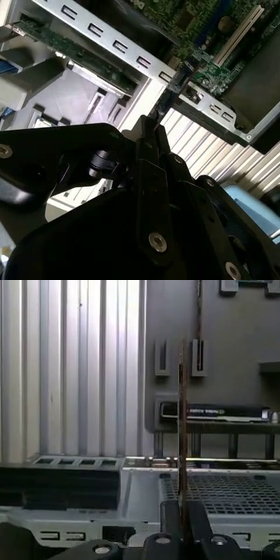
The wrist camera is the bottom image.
**From this vantage point, how far off is the point at 43,386? No need to be exact.**
Around 38cm

**Which one is deeper in the image, the point at 194,414 or the point at 79,284?**
The point at 79,284

**How far is the point at 12,310 from me, looking through this camera? No need to be exact.**
Around 37cm

**What's the camera's distance to the point at 161,390? No need to be exact.**
Around 38cm

